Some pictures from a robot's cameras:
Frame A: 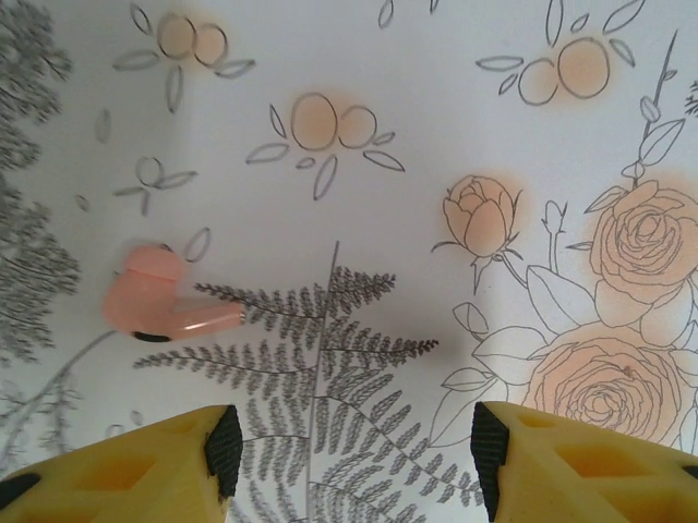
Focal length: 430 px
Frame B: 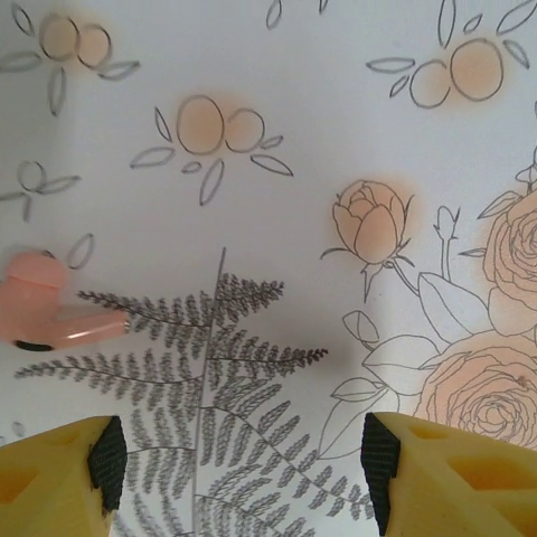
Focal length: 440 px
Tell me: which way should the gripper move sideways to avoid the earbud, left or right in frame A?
Right.
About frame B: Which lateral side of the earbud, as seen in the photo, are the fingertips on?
Right.
